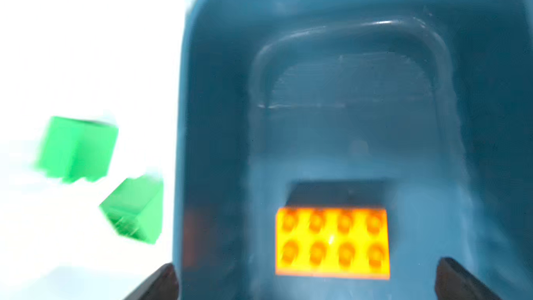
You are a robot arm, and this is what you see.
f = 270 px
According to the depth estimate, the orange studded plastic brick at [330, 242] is 15.0 cm from the camera.
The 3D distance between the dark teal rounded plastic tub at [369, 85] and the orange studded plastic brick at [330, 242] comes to 9.5 cm.
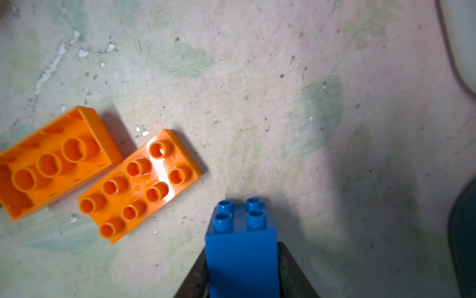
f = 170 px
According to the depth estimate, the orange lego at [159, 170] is 9.4 cm from the camera.
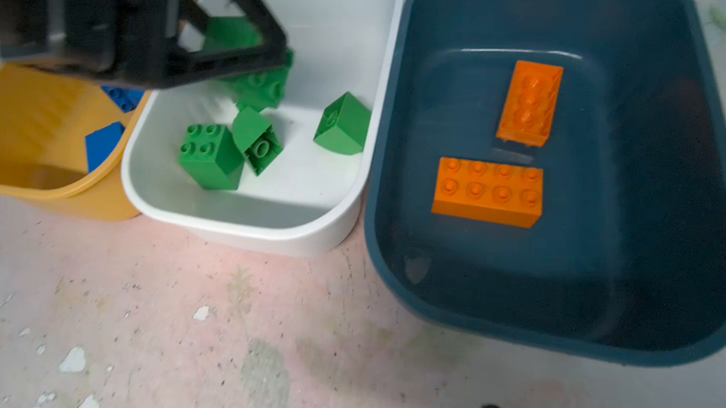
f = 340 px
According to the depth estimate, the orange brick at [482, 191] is 21.7 cm from the camera.
